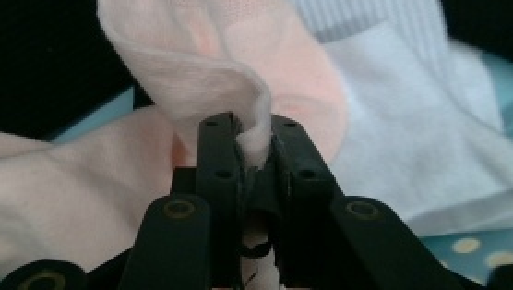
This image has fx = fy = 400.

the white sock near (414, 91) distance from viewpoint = 0.141 m
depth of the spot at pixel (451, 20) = 0.151 m
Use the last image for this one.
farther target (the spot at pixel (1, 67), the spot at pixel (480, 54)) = the spot at pixel (480, 54)
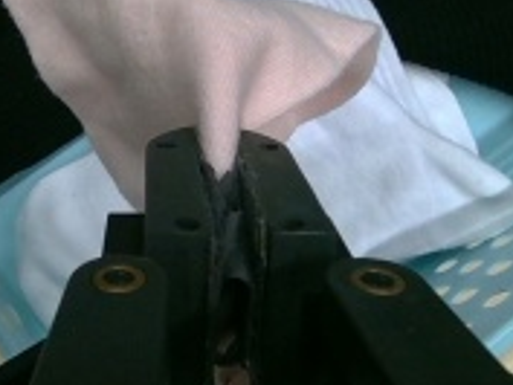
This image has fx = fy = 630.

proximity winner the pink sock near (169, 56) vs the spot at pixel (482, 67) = the pink sock near (169, 56)
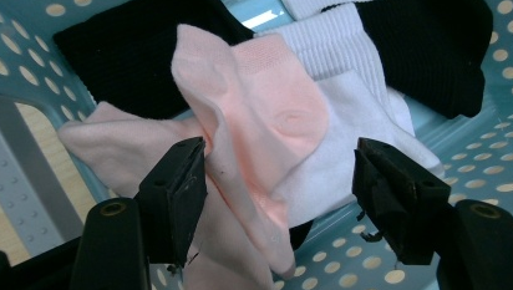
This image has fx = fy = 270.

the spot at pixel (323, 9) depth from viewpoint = 0.181 m
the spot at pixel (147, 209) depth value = 0.067 m
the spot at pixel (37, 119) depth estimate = 0.160 m
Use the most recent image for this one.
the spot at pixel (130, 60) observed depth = 0.162 m
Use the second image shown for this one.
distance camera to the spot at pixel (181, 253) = 0.080 m
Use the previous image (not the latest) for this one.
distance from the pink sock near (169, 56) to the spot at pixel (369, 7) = 0.132 m
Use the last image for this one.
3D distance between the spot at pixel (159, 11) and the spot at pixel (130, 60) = 0.035 m
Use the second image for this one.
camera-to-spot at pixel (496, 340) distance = 0.174 m
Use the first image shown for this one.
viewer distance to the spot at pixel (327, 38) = 0.144 m
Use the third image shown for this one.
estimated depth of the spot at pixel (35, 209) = 0.083 m
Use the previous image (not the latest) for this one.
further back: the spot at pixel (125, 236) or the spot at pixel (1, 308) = the spot at pixel (1, 308)
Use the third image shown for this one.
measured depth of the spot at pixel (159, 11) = 0.164 m
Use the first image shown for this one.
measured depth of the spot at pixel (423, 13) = 0.145 m
